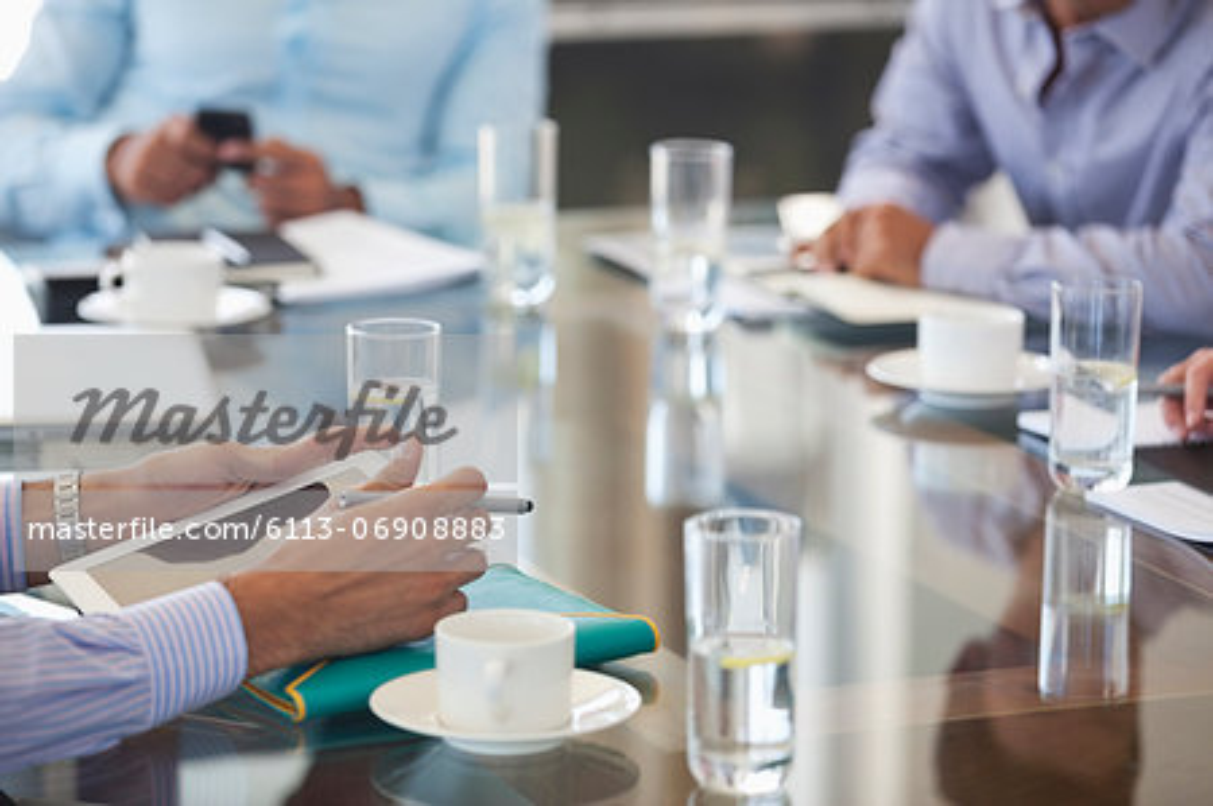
Query: Does the pen @ column 483, row 502 or the glass of water @ column 742, row 648 sit farther from the camera?
Result: pen
Query: Of the two, the spot at column 44, row 510 and the white saucer @ column 586, row 713, which is closest to the camera?
Result: white saucer @ column 586, row 713
Query: please estimate depth for the notepad @ column 408, row 659
Measure in metres. Roughly is fine. Leave out the unit.
Result: 1.6
Query: How far do you reckon the pen @ column 483, row 502 is from the white coffee cup @ column 505, row 669? Measure in metres. Roughly is fine. Leave out the unit.
Result: 0.2
Query: From this vantage point, how far off is the spot at column 311, row 637? Measure in metres. Roughly is fine. Leave out the unit.
Result: 1.6
Query: How far into the scene is the white coffee cup @ column 505, row 669, counting from the camera? Measure in metres. Roughly is fine. Leave out the unit.
Result: 1.5
Query: Need depth of the spot at column 872, row 456 from the camera. Measure in metres. Roughly is fine. Leave out the unit.
Result: 2.1
